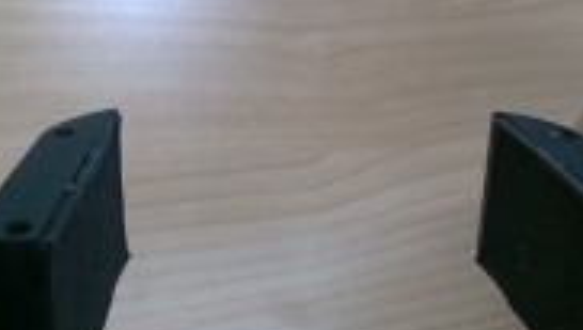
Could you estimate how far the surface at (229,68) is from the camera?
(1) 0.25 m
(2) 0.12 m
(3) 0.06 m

1

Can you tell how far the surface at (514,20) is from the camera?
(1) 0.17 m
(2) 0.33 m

2

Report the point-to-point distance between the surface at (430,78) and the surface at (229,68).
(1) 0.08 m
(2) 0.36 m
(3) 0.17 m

1

